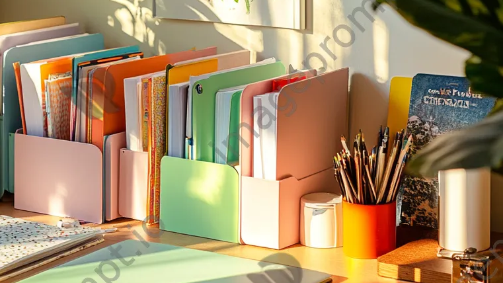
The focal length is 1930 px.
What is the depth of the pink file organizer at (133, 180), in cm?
245.4
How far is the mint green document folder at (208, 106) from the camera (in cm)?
240.2
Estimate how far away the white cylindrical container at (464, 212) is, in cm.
228.7
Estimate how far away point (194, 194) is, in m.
2.397
